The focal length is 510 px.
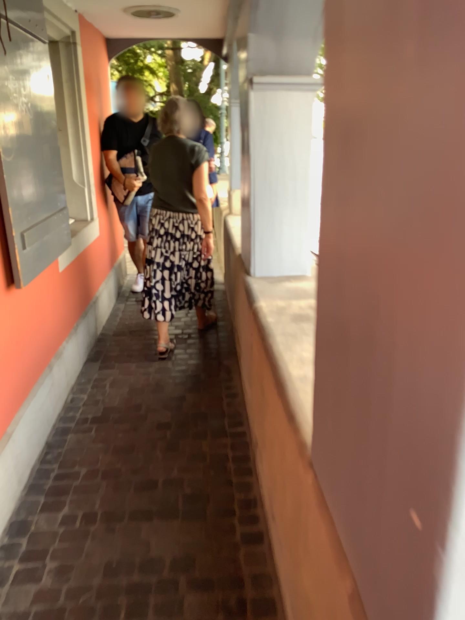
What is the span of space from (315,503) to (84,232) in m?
2.62

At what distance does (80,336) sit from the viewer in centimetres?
315

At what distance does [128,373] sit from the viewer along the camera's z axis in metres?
3.18

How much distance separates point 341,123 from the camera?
2.67ft

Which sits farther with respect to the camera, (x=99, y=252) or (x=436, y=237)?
(x=99, y=252)

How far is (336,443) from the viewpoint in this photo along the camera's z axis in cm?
93

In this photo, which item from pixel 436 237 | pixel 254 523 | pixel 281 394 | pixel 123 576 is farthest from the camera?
pixel 254 523

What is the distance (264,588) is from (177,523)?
0.43 m

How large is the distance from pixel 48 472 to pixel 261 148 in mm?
1809

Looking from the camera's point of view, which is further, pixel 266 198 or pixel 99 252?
pixel 99 252

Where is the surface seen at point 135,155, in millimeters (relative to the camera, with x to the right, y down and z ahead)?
(-788, -1218, 4199)

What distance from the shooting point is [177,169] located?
123 inches

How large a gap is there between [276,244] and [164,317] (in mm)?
1171

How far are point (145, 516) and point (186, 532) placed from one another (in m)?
0.19

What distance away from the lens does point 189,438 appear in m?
2.51

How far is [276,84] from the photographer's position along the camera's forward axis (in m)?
2.33

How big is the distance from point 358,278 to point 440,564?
15.0 inches

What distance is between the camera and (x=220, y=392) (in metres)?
2.93

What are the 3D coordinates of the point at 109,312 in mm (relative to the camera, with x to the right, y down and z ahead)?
(-979, 74, 4082)

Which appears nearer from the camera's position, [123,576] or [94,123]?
[123,576]

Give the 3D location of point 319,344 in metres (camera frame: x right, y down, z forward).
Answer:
(0.17, 0.08, 1.01)

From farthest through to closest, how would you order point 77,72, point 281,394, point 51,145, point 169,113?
point 77,72
point 169,113
point 51,145
point 281,394

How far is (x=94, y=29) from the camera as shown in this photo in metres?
3.94
